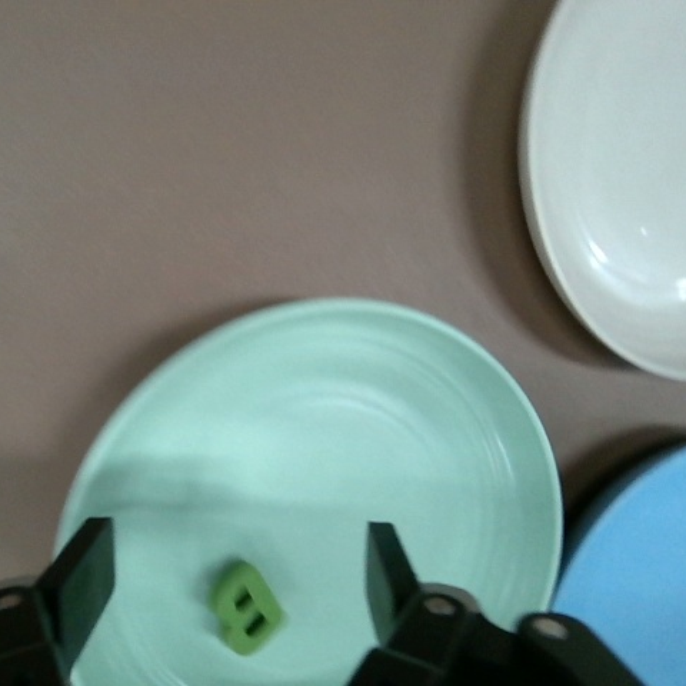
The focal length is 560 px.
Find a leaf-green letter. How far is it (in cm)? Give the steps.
Location: (247, 608)
Edge pixels: (226, 573), (262, 645)
Apparent size = √((262 − 226)² + (645 − 573)²) = 80 px
Real size ≈ 3.2 cm
Depth = focal length × real size / apparent size = 560 × 3.2 / 80 = 22.4 cm
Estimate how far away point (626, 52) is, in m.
0.23
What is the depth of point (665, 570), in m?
0.26
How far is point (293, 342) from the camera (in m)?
0.21
